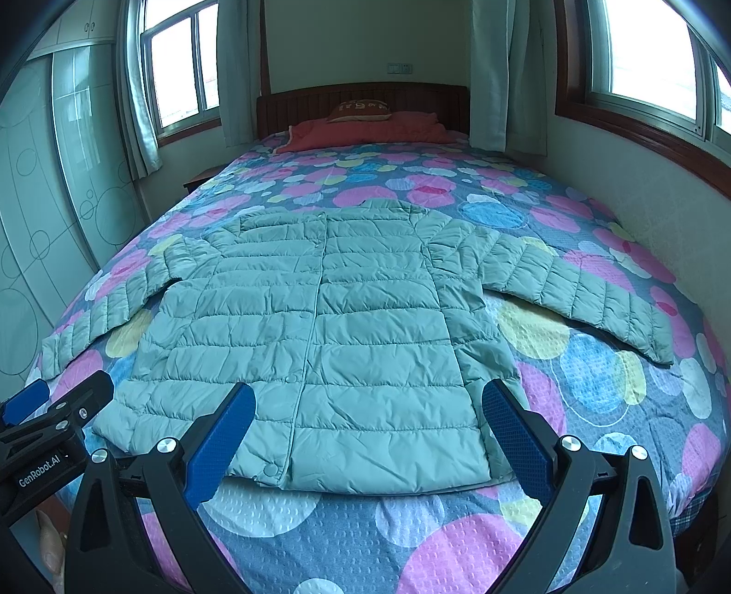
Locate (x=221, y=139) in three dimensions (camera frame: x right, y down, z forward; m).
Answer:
(-1.082, -1.192, 1.688)

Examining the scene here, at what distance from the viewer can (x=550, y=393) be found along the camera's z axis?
0.786ft

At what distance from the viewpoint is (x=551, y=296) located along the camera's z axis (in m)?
0.327

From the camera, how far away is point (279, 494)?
0.168 metres

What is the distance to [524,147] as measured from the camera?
0.866 m

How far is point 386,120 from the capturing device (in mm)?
1335

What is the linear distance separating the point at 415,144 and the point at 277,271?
119.4 cm

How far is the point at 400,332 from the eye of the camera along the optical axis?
29.5cm

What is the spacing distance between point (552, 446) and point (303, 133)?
1.785m

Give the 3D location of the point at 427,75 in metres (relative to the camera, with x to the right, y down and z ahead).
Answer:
(0.410, -1.514, 1.461)

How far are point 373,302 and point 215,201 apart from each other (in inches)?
28.82

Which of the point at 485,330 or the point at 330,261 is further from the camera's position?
the point at 330,261

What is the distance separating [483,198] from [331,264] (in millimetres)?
448

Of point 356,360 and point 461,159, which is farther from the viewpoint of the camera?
point 461,159

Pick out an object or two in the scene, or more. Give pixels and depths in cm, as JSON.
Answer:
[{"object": "pale green quilted puffer jacket", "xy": [320, 330], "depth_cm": 30.5}, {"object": "red pillow", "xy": [366, 129], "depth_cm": 131.7}]

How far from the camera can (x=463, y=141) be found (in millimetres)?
1376

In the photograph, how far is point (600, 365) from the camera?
0.252 meters

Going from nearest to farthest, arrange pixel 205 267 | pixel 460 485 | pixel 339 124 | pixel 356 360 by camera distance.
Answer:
pixel 460 485 < pixel 356 360 < pixel 205 267 < pixel 339 124
